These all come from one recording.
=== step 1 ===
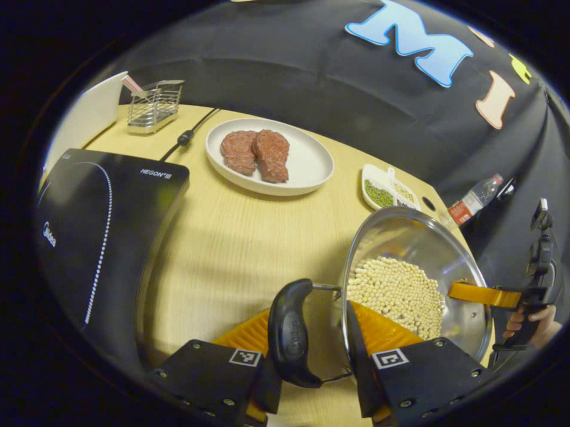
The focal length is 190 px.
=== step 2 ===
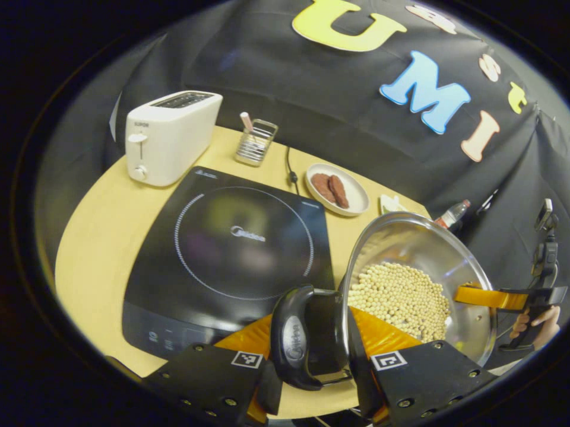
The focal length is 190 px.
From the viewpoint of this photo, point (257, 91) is 19.4 inches away.
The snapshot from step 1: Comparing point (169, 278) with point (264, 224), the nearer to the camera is point (169, 278).
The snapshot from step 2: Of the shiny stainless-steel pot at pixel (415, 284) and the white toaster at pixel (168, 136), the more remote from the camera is the white toaster.
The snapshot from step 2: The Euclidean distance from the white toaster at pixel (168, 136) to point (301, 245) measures 12.2 inches.
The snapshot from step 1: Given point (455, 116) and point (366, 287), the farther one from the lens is point (455, 116).
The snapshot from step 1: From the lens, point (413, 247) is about 8.5 inches away.
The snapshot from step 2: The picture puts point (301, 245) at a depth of 12.0 inches.
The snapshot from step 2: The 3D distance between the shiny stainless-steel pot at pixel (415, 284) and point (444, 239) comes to 3.7 inches.
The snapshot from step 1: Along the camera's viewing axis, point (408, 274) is 8.1 inches out.
